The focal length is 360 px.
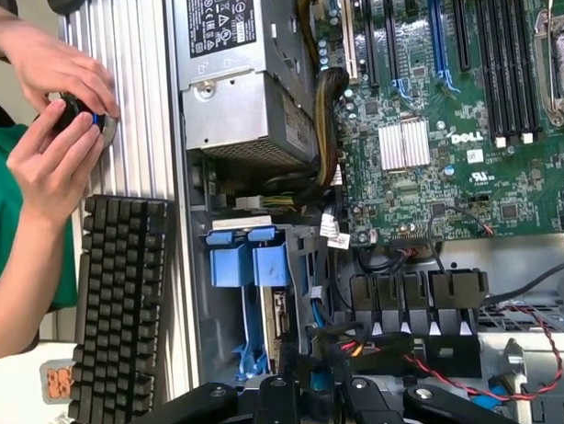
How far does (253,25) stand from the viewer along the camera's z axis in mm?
236

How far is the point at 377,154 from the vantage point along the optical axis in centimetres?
35.0

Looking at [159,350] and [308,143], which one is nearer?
[308,143]

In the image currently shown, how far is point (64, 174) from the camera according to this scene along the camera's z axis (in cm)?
42.3

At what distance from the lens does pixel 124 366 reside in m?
0.422

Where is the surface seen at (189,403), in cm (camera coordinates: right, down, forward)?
(-2.4, 5.1, 9.4)

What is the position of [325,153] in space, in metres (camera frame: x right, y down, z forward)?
(0.035, -0.047, 0.290)

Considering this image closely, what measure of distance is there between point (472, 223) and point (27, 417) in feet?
2.624

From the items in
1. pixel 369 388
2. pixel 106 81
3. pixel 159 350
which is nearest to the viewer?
pixel 369 388

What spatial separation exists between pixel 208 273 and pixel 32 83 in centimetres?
36.8

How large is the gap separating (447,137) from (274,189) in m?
0.167

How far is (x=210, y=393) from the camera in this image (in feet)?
0.327

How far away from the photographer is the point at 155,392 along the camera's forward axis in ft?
1.406

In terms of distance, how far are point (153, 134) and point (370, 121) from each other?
0.273 meters

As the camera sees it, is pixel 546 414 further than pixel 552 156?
No

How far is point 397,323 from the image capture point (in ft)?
0.877

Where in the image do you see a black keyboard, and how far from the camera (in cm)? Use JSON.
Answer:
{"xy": [118, 304], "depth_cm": 42.8}

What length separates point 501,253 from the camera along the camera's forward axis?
32.5 centimetres
